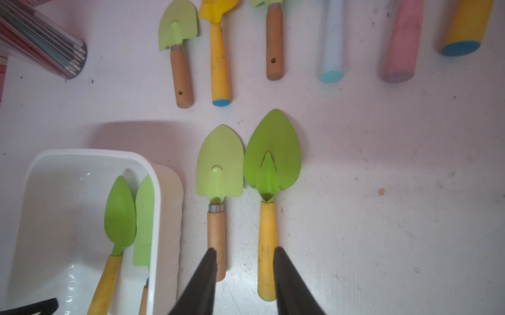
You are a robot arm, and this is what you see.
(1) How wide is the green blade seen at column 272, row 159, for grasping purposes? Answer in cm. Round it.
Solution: ~8 cm
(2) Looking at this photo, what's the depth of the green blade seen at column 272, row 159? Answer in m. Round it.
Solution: ~0.21 m
